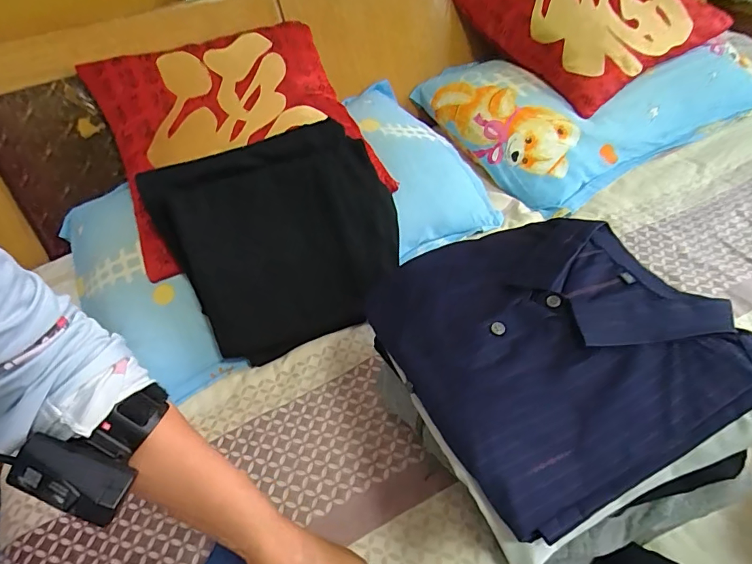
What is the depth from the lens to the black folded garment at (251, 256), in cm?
65.0
